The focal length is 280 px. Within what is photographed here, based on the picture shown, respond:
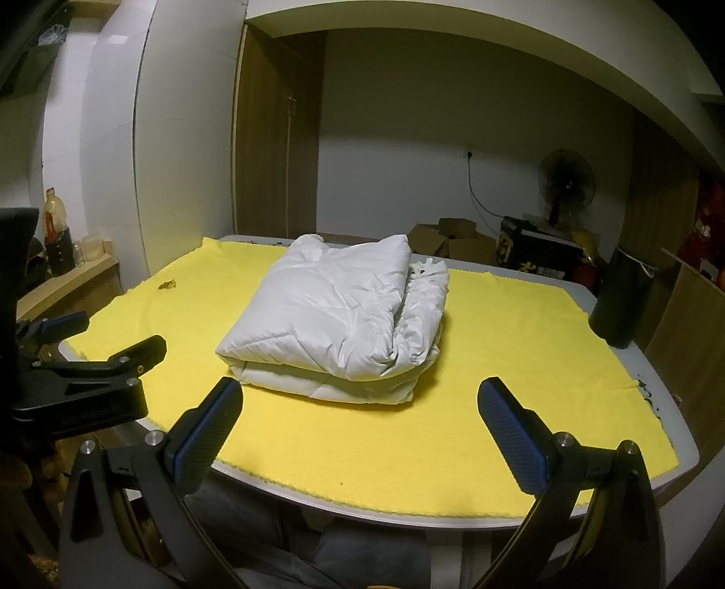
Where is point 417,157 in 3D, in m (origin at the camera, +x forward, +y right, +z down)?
(1.862, 0.402, -1.046)

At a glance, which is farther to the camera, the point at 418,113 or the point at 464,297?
the point at 418,113

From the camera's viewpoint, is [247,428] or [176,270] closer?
[247,428]

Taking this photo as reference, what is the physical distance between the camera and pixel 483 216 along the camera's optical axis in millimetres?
1911

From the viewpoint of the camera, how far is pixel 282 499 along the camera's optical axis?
10.88 inches

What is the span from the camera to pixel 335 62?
161.6 cm

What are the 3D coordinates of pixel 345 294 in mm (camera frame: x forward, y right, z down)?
(442, -26, -9)

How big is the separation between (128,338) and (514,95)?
2423 millimetres

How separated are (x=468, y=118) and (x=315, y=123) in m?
1.137

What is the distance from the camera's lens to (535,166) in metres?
1.595

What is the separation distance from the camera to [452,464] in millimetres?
328

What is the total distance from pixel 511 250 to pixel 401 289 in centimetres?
145.1

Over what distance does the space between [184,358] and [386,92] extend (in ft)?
6.917

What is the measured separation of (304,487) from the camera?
28.9 cm

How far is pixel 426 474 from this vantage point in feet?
1.039

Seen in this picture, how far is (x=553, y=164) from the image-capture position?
4.431 feet

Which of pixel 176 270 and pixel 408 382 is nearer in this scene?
pixel 408 382

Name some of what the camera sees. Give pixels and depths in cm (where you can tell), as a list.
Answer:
- fan (567,185): 133.5 cm
- black cylinder (623,298)
